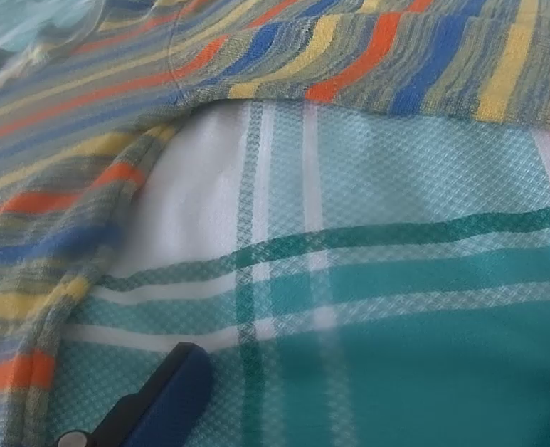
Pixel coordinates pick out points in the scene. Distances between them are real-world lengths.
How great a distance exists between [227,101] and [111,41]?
0.503 ft

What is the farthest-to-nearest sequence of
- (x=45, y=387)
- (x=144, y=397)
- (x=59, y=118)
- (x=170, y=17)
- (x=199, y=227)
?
(x=170, y=17), (x=59, y=118), (x=199, y=227), (x=45, y=387), (x=144, y=397)

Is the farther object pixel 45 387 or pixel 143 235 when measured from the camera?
pixel 143 235

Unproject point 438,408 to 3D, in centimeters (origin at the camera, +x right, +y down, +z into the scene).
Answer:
(3.3, 4.0, 8.2)

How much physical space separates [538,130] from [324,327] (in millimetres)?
95

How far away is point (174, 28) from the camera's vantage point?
0.250 meters

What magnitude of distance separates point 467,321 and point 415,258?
0.022 m

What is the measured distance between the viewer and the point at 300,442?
0.283ft

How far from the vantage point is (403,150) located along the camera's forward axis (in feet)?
0.435

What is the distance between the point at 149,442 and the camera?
0.076m

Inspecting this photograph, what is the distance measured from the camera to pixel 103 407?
100mm

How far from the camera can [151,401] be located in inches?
3.28

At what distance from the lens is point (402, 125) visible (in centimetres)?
14.0

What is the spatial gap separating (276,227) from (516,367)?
7.5 cm

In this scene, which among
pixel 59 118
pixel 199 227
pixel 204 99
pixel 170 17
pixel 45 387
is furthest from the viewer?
pixel 170 17

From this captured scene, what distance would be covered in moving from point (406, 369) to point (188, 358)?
0.164 feet

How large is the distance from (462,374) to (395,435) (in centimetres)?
2.1

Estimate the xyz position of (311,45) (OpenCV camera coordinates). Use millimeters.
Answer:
(13, -78, 181)

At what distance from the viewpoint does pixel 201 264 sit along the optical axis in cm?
12.5

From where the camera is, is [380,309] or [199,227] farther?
[199,227]

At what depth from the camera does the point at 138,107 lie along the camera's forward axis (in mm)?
189

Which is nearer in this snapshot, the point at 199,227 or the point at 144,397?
the point at 144,397

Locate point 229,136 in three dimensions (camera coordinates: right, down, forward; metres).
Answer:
(-0.018, -0.032, 0.162)
